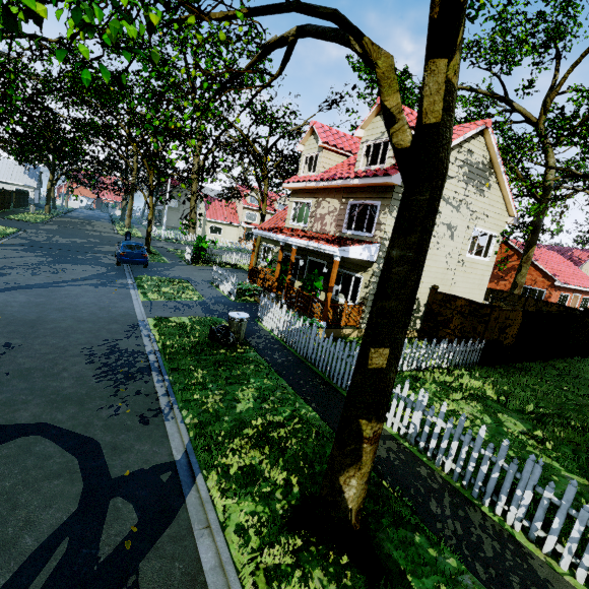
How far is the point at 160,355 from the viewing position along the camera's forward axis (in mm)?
8816

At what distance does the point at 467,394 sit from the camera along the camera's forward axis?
31.4 feet

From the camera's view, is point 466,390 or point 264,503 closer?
point 264,503

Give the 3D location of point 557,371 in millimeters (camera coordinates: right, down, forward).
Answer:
(11288, 3295, 14239)

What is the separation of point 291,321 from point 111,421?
6.32 m

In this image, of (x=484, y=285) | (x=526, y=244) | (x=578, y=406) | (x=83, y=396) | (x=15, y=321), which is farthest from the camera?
(x=526, y=244)

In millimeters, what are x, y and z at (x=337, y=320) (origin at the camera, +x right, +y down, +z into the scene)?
(1838, 1105, 13984)

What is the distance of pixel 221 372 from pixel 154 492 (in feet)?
12.0

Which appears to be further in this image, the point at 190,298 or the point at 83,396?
the point at 190,298

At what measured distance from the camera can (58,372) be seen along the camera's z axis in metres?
7.02

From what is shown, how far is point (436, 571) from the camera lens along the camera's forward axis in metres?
4.13

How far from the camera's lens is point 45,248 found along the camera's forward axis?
66.8 feet

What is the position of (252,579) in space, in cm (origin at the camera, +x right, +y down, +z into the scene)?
(-47, 315, 361)

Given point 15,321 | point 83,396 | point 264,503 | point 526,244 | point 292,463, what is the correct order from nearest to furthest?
point 264,503 → point 292,463 → point 83,396 → point 15,321 → point 526,244

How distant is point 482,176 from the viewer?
47.9 ft

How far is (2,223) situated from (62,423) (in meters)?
31.3

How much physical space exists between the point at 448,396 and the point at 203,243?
19681 millimetres

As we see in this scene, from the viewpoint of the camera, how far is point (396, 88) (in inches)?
159

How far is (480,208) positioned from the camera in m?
15.1

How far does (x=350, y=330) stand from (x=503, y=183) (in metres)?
10.1

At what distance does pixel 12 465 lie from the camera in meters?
4.52

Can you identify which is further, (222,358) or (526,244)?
(526,244)

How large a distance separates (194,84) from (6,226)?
96.1 ft
